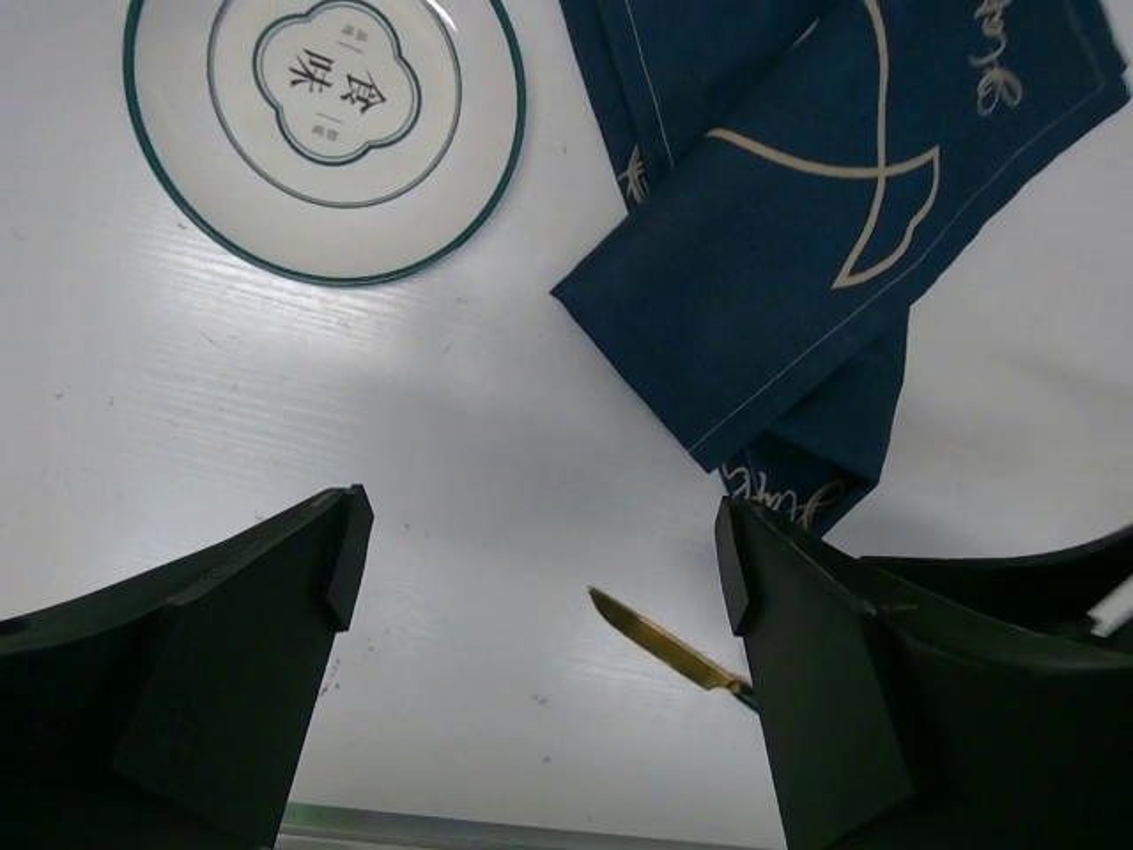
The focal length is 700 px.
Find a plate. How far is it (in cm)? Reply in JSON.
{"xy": [337, 137], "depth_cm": 33.6}
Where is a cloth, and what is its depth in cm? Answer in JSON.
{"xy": [811, 151], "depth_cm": 35.2}
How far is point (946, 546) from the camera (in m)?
0.442
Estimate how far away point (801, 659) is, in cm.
10.3
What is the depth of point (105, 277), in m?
0.331
